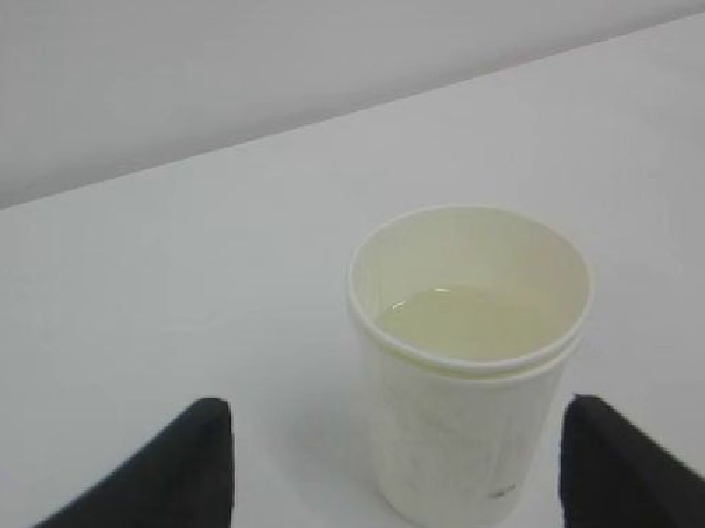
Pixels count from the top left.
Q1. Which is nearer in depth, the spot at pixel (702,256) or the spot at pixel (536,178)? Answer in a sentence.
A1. Of the spot at pixel (536,178) and the spot at pixel (702,256), the one nearer the lens is the spot at pixel (702,256).

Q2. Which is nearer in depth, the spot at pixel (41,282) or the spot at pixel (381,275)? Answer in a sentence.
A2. Of the spot at pixel (381,275) and the spot at pixel (41,282), the one nearer the lens is the spot at pixel (381,275).

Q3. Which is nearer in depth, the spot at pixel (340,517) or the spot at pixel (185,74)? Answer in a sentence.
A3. Of the spot at pixel (185,74) and the spot at pixel (340,517), the one nearer the lens is the spot at pixel (340,517).

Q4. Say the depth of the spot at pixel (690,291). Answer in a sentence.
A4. The camera is separated from the spot at pixel (690,291) by 0.335m.

